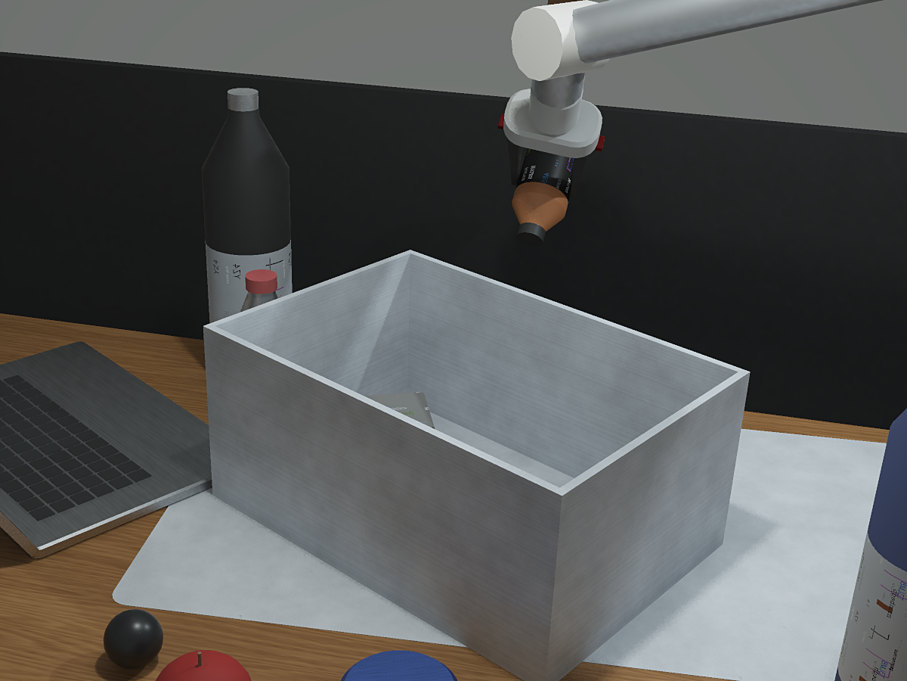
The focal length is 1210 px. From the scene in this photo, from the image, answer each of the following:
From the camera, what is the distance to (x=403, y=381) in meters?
1.260

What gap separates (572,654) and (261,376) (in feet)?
1.098

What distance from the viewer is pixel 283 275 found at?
125.6 cm

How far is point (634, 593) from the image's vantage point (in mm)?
954

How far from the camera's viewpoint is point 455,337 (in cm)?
119.9

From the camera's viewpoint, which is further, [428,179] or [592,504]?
[428,179]

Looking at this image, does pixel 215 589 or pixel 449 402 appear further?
pixel 449 402

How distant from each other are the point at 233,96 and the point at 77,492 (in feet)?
1.333

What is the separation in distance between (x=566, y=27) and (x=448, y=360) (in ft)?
1.131

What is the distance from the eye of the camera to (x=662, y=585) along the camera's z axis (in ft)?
3.252

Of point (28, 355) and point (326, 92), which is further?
point (326, 92)

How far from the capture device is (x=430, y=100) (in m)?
1.459

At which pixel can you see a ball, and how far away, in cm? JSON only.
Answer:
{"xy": [133, 639], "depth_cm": 87.1}

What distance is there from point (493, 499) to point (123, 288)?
95.5cm

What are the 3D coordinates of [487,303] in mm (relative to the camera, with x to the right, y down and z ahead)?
(32, -35, 1156)

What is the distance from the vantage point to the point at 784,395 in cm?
152.0

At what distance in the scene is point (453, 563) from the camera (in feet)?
2.985

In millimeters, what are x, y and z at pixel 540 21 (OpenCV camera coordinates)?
(78, -287, 1089)
